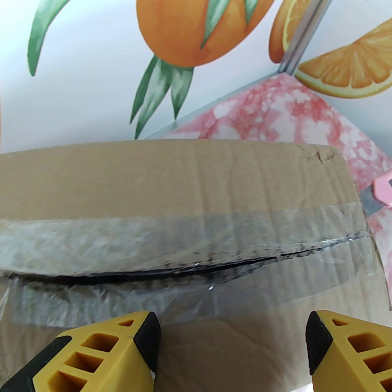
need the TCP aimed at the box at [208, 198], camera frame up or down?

Go up.

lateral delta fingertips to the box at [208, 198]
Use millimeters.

4 millimetres left.

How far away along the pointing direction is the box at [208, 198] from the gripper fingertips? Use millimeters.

52 millimetres ahead.

